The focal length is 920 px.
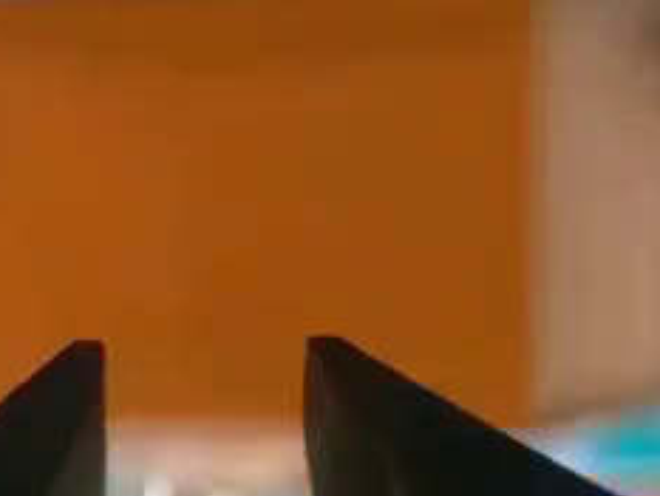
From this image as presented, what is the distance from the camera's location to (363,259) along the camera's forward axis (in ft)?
0.67

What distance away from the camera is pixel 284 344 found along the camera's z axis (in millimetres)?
209

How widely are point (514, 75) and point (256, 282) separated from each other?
6.9cm

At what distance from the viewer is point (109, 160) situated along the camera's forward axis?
20.2 centimetres

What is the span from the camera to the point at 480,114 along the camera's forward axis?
199 millimetres

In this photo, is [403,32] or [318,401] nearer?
[318,401]

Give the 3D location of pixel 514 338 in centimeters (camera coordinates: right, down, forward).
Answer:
(3.7, 1.9, 20.7)

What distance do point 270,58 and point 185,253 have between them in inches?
1.85

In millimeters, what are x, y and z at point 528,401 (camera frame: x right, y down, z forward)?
(40, 32, 210)

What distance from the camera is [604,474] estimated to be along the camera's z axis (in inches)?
8.27

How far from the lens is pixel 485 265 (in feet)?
0.67

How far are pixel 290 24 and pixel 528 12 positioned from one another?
0.155 feet

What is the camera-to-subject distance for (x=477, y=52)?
196 millimetres

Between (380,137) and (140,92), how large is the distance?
0.174 ft

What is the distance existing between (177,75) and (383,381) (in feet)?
0.40

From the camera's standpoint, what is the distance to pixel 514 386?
0.21 metres

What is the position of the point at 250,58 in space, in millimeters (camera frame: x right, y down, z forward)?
(-18, -41, 198)

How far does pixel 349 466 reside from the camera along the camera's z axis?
9.2cm

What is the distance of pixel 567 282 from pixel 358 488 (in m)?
0.12
